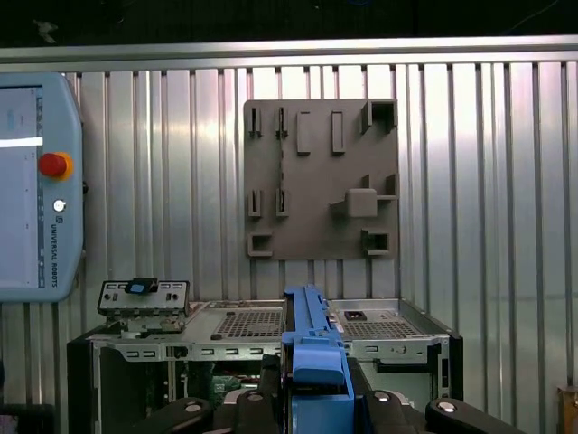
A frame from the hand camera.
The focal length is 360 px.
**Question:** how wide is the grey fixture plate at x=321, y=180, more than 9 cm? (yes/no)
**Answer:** Yes.

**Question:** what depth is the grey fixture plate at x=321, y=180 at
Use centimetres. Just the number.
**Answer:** 48.1

